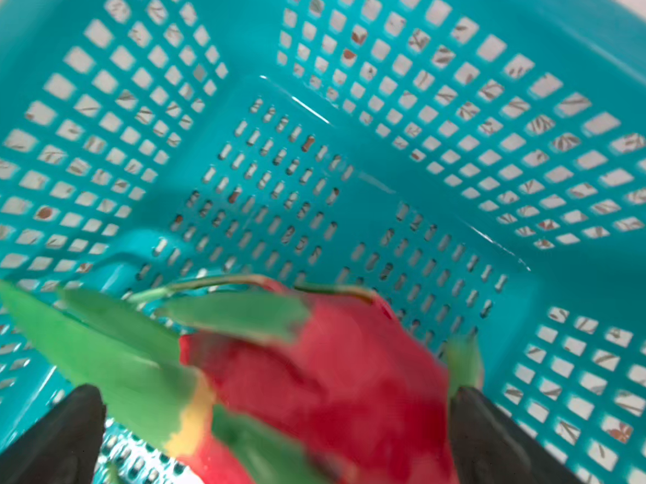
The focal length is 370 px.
What about the teal perforated basket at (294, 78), within 230 mm of the jaw tips? Answer in JSON.
Answer: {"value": true}
